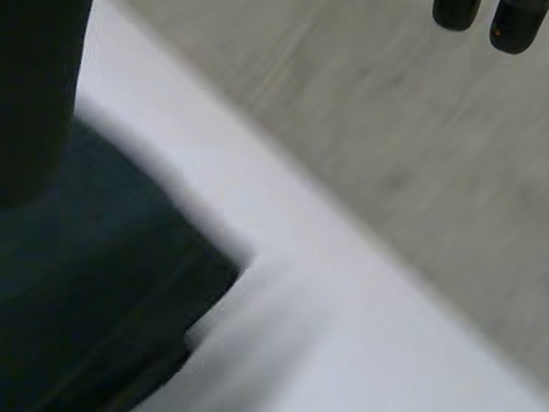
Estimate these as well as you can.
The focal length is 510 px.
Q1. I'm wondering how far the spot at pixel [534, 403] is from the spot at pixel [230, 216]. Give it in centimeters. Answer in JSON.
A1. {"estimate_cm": 38.7}

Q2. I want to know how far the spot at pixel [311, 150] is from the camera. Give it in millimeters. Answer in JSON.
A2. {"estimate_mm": 632}

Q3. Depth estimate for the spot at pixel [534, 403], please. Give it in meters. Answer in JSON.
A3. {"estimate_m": 0.544}

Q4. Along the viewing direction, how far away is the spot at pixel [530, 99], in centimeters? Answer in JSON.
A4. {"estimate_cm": 51.5}

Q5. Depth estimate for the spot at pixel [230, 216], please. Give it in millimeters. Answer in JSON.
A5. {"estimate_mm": 462}

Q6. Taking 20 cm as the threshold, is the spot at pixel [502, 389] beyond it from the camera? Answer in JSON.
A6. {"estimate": true}

